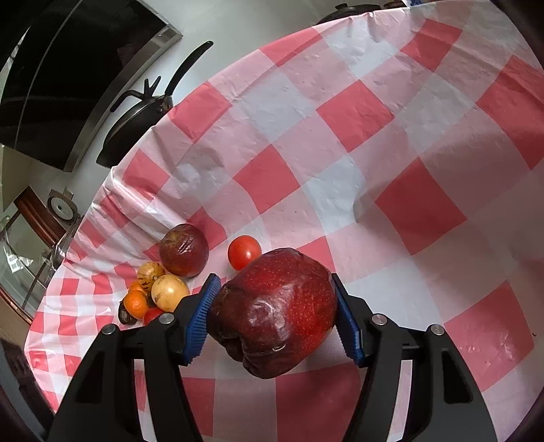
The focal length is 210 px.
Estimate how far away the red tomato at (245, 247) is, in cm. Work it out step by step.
Physical size ≈ 3.3 cm
Endpoints: (228, 260), (256, 240)
Size in the image = √((256 - 228)² + (260 - 240)²) = 34 px
Depth = focal length × physical size / size in the image = 210 × 3.3 / 34 = 20.4 cm
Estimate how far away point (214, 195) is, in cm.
23.7
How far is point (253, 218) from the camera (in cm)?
23.8
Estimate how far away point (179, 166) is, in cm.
21.5
